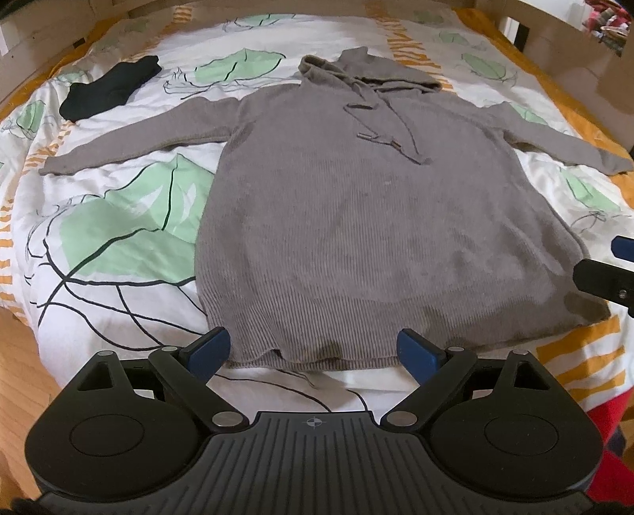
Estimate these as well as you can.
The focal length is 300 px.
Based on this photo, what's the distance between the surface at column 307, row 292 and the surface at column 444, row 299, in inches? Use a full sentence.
The vector from the surface at column 307, row 292 to the surface at column 444, row 299 has a length of 4.5 in.
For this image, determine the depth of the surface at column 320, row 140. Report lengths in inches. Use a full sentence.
In camera coordinates, the surface at column 320, row 140 has a depth of 14.3 in.
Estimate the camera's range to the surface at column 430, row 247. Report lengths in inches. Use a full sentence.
In this image, the depth of the surface at column 430, row 247 is roughly 10.6 in.
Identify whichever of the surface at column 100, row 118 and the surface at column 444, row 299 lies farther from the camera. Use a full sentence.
Of the surface at column 100, row 118 and the surface at column 444, row 299, the more distant from the viewpoint is the surface at column 100, row 118.
